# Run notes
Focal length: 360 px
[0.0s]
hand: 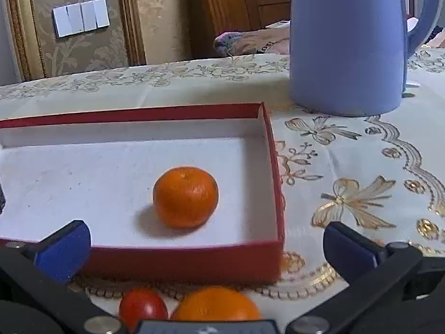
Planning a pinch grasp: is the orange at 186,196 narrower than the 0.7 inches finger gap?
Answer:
Nope.
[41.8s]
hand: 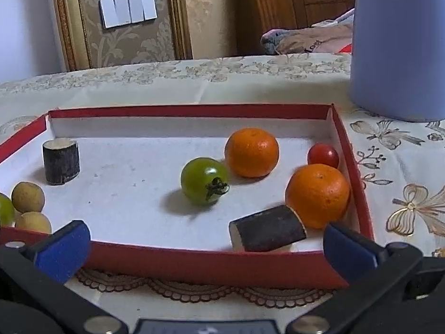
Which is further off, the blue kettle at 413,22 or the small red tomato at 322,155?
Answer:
The blue kettle.
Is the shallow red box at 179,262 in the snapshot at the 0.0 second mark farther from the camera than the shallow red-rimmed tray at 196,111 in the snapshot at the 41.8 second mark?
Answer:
Nope.
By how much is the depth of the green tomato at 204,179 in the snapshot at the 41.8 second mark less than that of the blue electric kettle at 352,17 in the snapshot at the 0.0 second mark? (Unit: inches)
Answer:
3.9 inches.
